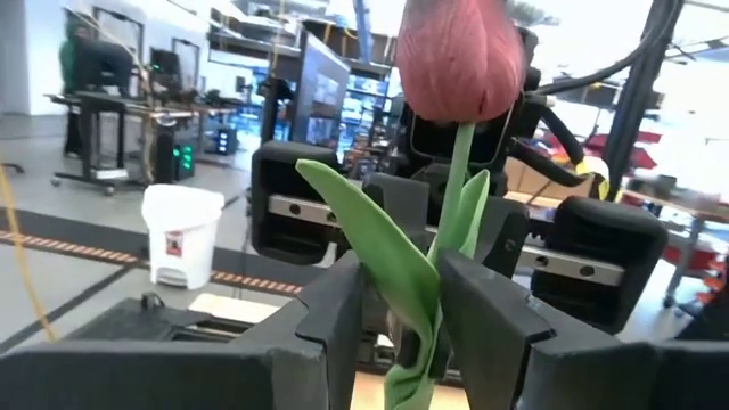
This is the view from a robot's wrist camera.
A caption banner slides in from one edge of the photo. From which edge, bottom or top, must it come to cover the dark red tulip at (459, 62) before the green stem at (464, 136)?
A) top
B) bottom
A

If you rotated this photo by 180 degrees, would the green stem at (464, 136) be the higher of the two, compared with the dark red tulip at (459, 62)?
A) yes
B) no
A

